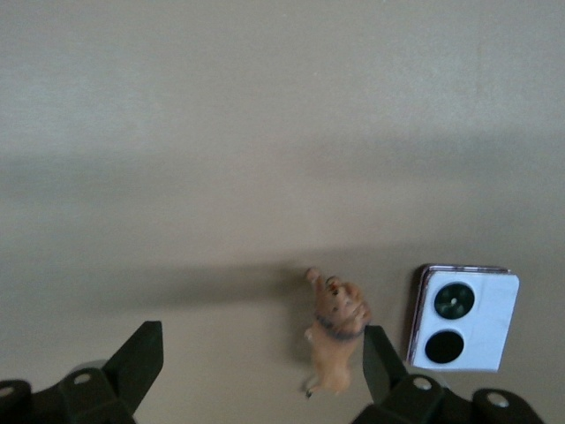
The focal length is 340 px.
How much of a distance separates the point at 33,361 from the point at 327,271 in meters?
0.240

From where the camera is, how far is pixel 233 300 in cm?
26.3

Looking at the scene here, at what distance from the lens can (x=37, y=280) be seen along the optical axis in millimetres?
251

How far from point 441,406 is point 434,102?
7.93 inches

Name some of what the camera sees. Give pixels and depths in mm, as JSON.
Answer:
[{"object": "lion", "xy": [335, 333], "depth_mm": 209}, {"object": "phone", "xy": [463, 317], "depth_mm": 257}]

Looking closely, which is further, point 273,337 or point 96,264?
point 273,337

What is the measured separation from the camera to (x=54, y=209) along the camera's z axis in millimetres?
240

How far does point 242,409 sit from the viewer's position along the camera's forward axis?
286 millimetres

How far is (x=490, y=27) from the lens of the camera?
0.227 metres

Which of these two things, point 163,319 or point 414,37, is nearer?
point 414,37

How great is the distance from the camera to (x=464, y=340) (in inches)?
10.32

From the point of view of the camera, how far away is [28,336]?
26.1cm

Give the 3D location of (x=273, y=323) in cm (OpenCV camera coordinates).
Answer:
(-0.9, 8.5, 26.9)

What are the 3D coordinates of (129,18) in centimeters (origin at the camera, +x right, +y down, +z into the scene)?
(-9.9, -12.5, 21.4)

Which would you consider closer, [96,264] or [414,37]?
[414,37]

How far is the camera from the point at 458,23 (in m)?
0.225

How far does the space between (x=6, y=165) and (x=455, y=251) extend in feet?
1.080

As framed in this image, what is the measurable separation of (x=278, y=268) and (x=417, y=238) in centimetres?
10.7
